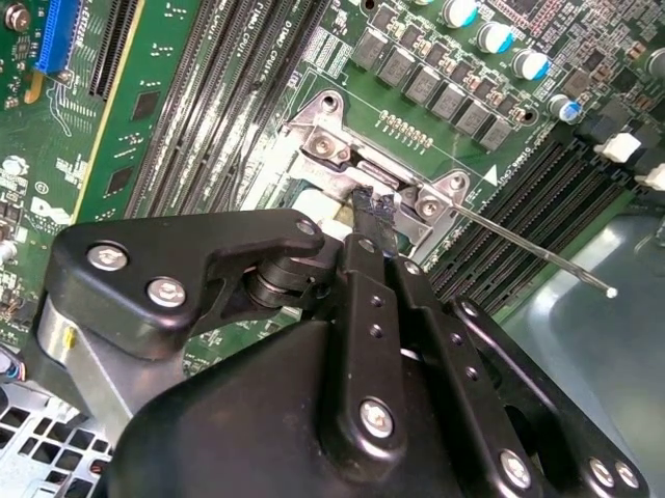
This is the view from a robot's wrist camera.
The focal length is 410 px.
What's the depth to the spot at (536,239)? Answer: Close to 165mm.
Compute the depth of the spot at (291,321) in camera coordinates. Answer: Approximately 192mm.
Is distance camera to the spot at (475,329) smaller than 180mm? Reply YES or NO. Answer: YES
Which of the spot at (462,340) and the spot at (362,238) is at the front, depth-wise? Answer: Closer: the spot at (462,340)
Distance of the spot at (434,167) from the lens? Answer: Somewhere near 153mm.
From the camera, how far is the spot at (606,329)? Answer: I'd estimate 149mm.
